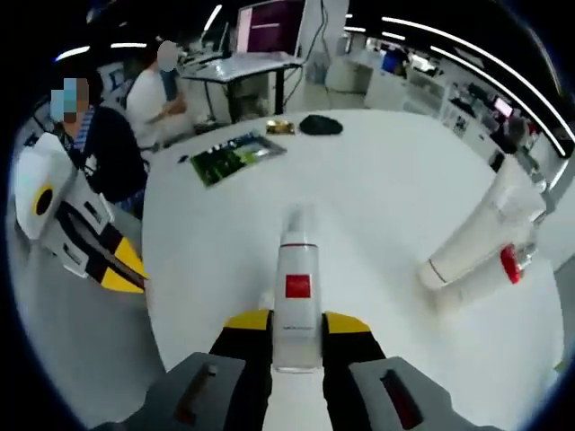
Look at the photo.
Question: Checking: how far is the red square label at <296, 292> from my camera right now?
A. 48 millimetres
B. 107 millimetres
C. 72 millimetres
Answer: B

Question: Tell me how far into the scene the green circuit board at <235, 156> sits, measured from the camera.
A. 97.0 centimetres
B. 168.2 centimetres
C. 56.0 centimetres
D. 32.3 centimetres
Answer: D

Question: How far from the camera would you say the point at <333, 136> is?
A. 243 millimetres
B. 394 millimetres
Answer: B

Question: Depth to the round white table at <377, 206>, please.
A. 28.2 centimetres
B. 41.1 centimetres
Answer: A

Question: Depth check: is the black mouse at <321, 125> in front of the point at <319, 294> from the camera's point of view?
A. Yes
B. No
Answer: B

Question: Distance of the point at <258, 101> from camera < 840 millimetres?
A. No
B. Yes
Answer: A

